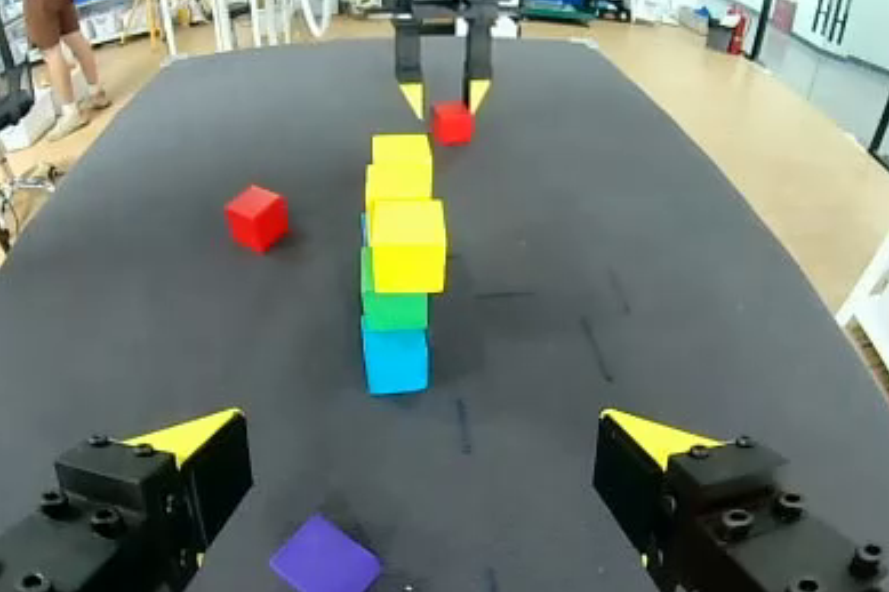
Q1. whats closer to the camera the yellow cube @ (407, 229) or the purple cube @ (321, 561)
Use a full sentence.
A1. Of the yellow cube @ (407, 229) and the purple cube @ (321, 561), nearest the camera position is the purple cube.

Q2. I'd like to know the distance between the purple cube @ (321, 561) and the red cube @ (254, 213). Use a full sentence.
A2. The purple cube @ (321, 561) and the red cube @ (254, 213) sit about 0.224 meters from each other.

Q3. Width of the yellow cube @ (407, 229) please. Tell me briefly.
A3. The yellow cube @ (407, 229) is roughly 0.031 meters across.

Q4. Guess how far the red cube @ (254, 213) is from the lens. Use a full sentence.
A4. The z-distance from the camera to the red cube @ (254, 213) is 0.305 meters.

